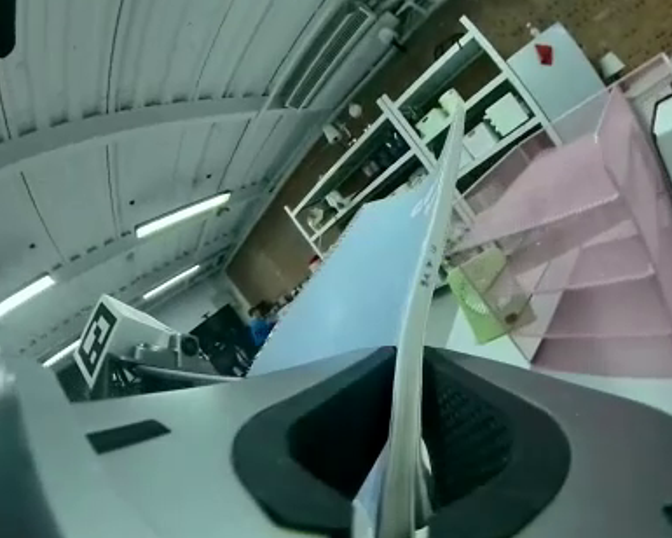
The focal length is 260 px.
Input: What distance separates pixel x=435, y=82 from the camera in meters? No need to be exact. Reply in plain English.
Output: Roughly 1.9 m from the viewpoint.
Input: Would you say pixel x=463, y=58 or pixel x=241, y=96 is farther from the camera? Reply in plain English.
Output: Pixel x=241, y=96, it's more distant.
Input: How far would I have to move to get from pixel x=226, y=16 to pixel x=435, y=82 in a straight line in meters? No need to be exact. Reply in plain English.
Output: Looks like 1.8 m.
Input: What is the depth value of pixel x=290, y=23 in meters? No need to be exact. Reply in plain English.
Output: It's about 1.7 m away.
